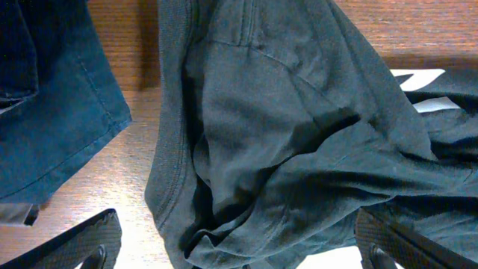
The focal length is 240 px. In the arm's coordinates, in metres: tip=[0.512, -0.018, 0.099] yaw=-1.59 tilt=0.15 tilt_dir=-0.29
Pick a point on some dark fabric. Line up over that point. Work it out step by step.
Dark fabric: at (299, 141)
Where the gripper would land: (234, 153)
Error right in the image ≈ 0.046 m
Error up in the image ≈ 0.006 m
Image right, in the arm's axes = (cos(yaw), sin(yaw)) = (cos(-1.59), sin(-1.59)) = (-0.019, -1.000)
Image up, in the arm's axes = (-sin(yaw), cos(yaw)) = (1.000, -0.019)
Move = error right × image right + error up × image up = 0.046 × (-0.019, -1.000) + 0.006 × (1.000, -0.019) = (0.005, -0.046) m
Goal = tip + move = (0.512, -0.018) + (0.005, -0.046) = (0.517, -0.064) m
Distance to move = √(0.005² + (-0.046)²) = 0.046 m
Already lined up (within 0.02 m)? 0.046 ≥ 0.02, so no
